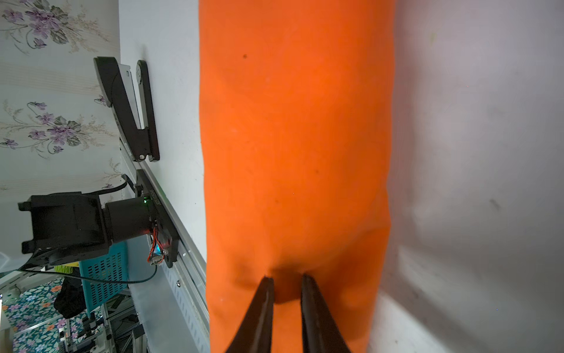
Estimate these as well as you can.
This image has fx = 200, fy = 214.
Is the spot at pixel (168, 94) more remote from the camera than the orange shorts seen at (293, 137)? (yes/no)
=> yes
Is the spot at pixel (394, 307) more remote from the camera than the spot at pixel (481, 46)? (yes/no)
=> yes
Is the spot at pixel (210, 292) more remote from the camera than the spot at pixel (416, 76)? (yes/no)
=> yes
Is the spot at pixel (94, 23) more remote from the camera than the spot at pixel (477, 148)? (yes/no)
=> yes
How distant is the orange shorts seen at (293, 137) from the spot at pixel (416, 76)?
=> I'd say 5.4 centimeters.
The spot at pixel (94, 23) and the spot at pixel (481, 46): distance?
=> About 64.4 centimeters, straight-line.
